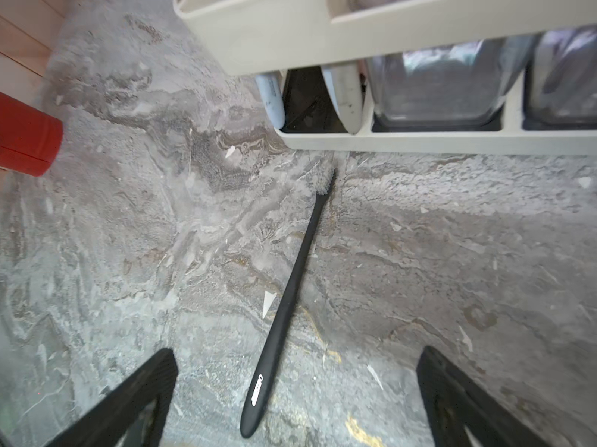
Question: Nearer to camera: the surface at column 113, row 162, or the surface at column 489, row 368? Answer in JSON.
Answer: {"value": "surface at column 489, row 368"}

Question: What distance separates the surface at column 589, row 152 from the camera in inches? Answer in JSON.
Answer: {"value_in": 5.2}

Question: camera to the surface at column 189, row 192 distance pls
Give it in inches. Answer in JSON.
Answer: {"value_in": 9.8}

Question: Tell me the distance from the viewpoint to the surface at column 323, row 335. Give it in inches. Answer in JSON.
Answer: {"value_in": 6.7}

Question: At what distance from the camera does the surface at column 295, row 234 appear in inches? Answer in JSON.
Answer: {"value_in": 7.7}

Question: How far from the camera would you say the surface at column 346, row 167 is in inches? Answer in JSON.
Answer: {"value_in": 7.4}

